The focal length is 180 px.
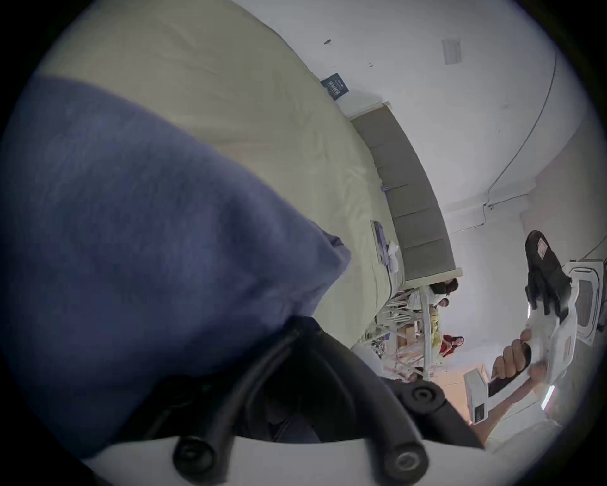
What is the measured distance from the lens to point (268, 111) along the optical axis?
0.615ft

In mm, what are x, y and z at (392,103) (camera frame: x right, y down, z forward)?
(663, -1052, 966)

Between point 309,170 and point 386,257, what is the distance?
1.618ft

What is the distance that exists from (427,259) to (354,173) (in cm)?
60.0

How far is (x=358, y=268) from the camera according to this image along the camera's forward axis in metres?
0.344

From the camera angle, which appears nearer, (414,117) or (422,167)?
(422,167)

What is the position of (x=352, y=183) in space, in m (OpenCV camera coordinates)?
(0.122, -0.154, 0.432)

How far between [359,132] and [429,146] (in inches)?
45.56

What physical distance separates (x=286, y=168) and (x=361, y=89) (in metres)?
1.210

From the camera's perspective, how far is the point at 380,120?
93.1 centimetres

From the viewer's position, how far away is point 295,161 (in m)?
0.222

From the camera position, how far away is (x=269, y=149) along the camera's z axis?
178 millimetres

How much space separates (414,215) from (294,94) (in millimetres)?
795

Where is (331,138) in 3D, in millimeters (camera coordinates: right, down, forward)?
(70, -267, 401)

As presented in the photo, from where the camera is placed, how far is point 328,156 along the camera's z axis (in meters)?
0.336

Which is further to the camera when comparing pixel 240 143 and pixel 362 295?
pixel 362 295

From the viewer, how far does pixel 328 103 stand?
0.585m

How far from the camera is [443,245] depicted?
0.715m

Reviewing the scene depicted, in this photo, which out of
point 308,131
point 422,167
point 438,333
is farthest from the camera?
point 422,167

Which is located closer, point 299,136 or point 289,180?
point 289,180

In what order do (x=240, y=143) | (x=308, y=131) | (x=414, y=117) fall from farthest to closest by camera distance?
1. (x=414, y=117)
2. (x=308, y=131)
3. (x=240, y=143)

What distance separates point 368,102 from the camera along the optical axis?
96.8 centimetres

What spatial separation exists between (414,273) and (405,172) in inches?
21.41
